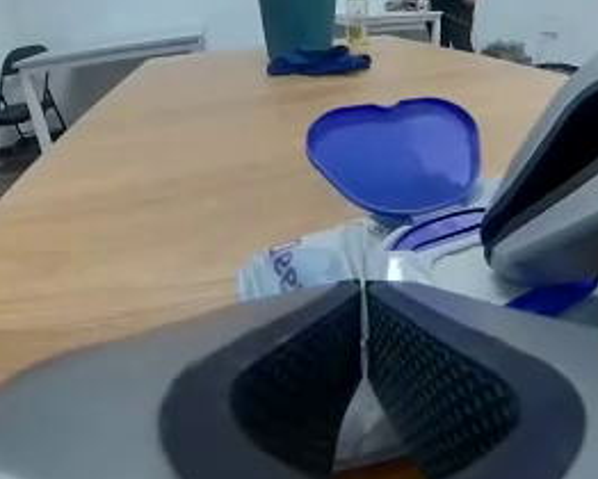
The scene depth at the pack located at (295, 265) is 0.158 m.
The scene depth at the point at (313, 258) is 0.160 m.
The scene depth at the point at (131, 204) is 0.265 m.
The scene depth at the point at (87, 181) is 0.302 m.
The scene depth at the point at (297, 222) is 0.229 m.
The scene depth at the point at (67, 165) is 0.334 m.
